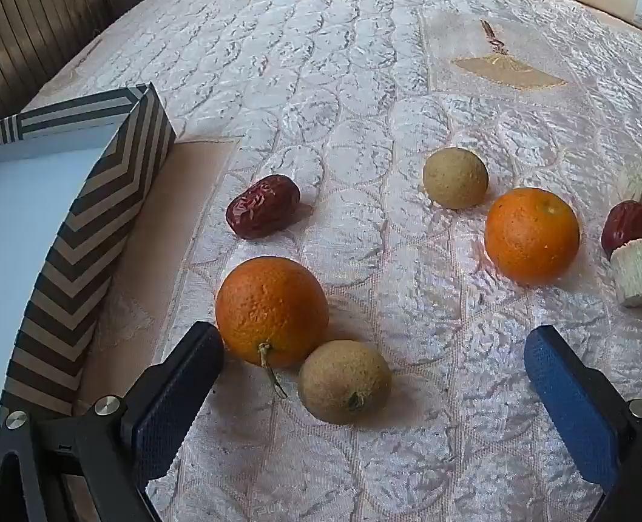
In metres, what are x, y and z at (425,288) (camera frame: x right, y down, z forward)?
(0.035, 0.010, 0.123)

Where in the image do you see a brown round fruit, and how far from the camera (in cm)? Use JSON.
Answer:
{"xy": [345, 380], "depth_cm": 9.0}

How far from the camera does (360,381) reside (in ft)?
0.297

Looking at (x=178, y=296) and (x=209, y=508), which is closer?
(x=209, y=508)

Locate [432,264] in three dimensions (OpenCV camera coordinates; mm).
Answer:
(39, 1, 127)

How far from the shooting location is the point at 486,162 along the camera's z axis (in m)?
0.149

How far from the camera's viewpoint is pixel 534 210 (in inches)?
4.05

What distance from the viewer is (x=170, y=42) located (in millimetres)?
263

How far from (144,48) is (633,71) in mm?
415

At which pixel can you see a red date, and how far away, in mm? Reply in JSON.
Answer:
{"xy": [263, 213], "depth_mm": 134}

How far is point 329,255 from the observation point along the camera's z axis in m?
0.134

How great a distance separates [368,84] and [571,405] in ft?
0.597

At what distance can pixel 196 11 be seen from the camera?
30.1 centimetres

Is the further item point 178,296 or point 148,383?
point 178,296

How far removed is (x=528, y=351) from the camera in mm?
102

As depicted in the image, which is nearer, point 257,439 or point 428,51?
point 257,439

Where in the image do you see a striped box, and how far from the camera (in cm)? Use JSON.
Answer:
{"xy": [93, 223], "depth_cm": 12.4}

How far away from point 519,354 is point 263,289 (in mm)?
82

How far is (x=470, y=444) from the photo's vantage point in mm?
95

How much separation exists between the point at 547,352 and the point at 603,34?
1.092 feet
